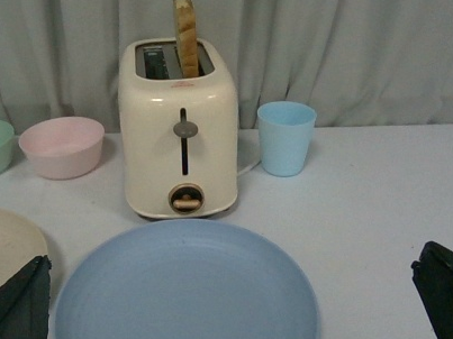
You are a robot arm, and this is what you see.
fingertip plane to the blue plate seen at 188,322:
19 centimeters.
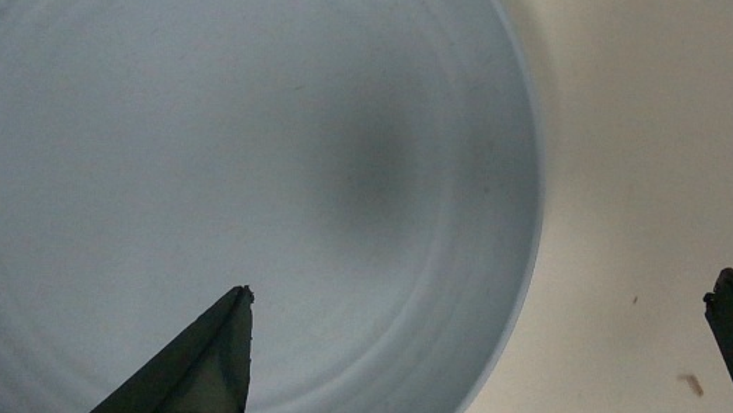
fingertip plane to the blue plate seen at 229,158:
10 centimeters.
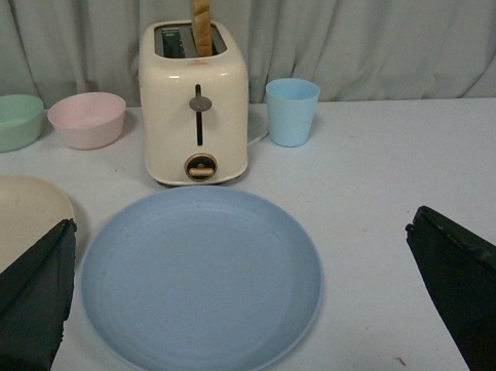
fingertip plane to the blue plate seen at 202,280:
19 centimeters.
